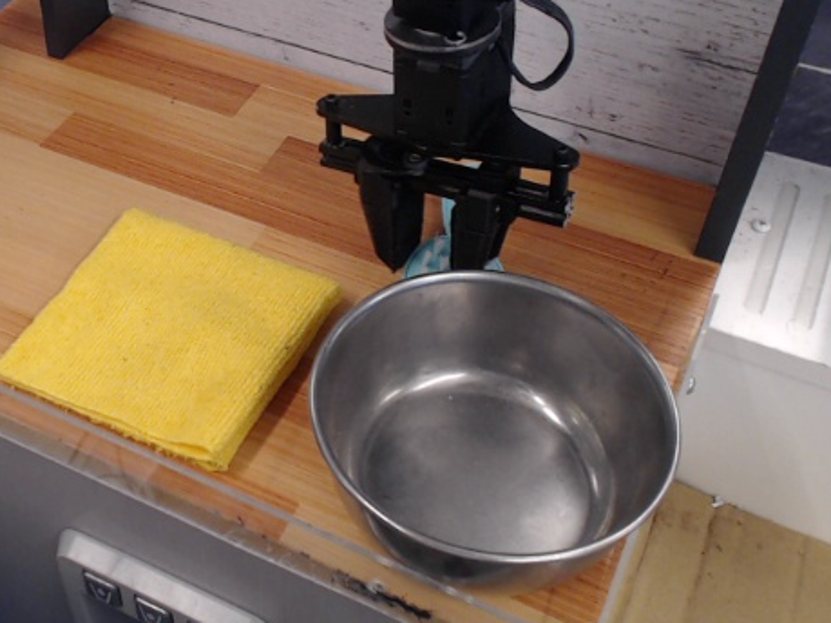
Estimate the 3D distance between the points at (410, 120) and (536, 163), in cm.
4.8
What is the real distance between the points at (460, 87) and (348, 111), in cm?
5.6
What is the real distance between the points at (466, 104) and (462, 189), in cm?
4.2
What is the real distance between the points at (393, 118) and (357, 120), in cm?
1.4
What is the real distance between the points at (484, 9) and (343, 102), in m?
0.075
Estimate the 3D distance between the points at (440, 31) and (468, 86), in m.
0.022
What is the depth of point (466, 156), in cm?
39.8
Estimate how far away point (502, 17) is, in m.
0.391
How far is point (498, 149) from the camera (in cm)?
39.6
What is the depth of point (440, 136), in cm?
39.7
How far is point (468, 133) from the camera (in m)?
0.395
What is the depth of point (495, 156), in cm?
39.3
